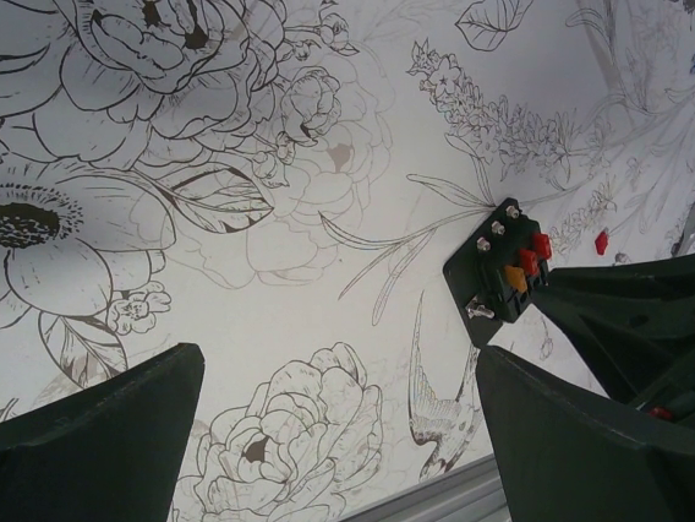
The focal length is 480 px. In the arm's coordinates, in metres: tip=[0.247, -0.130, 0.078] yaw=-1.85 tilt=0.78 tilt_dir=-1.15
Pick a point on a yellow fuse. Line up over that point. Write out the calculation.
Yellow fuse: at (514, 275)
Going straight down, the gripper lands at: (221, 281)
Offset right in the image ≈ 0.178 m
Offset up in the image ≈ -0.031 m
Image right, in the arm's axes = (cos(yaw), sin(yaw)) = (cos(-1.85), sin(-1.85)) = (-0.276, -0.961)
Image up, in the arm's axes = (-sin(yaw), cos(yaw)) = (0.961, -0.276)
Move = offset right × image right + offset up × image up = 0.178 × (-0.276, -0.961) + (-0.031) × (0.961, -0.276) = (-0.079, -0.163) m
New position = tip + move = (0.247, -0.130) + (-0.079, -0.163) = (0.168, -0.293) m
Length of the move = √((-0.079)² + (-0.163)²) = 0.181 m
Lined up to begin with (within 0.02 m)? 0.181 ≥ 0.02, so no
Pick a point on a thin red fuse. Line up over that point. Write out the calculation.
Thin red fuse: at (541, 242)
Going straight down, the gripper lands at: (221, 281)
Offset right in the image ≈ 0.202 m
Offset up in the image ≈ -0.014 m (as if seen from straight overhead; perspective puts the point's pixel above the landing spot)
Image right, in the arm's axes = (cos(yaw), sin(yaw)) = (cos(-1.85), sin(-1.85)) = (-0.276, -0.961)
Image up, in the arm's axes = (-sin(yaw), cos(yaw)) = (0.961, -0.276)
Move = offset right × image right + offset up × image up = 0.202 × (-0.276, -0.961) + (-0.014) × (0.961, -0.276) = (-0.069, -0.190) m
New position = tip + move = (0.247, -0.130) + (-0.069, -0.190) = (0.178, -0.320) m
Length of the move = √((-0.069)² + (-0.190)²) = 0.202 m
Lined up to begin with (within 0.02 m)? 0.202 ≥ 0.02, so no
